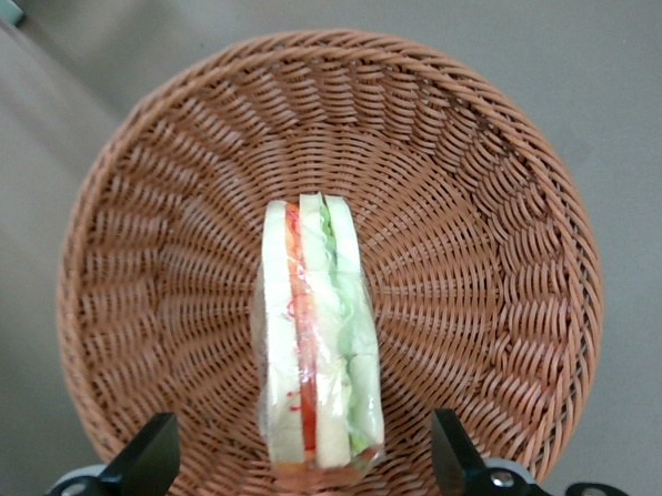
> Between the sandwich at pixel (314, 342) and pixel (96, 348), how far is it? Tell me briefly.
Just about 14.5 centimetres.
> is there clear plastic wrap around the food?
yes, there is
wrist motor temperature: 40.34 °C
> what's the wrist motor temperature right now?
the wrist motor is reading 40.34 °c.
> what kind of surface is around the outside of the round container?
it's a plain, smooth grey surface.
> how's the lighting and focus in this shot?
the lighting is soft and fairly even, and the picture is a little soft but clear enough to make things out.
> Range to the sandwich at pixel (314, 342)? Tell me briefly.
About 18.4 centimetres.
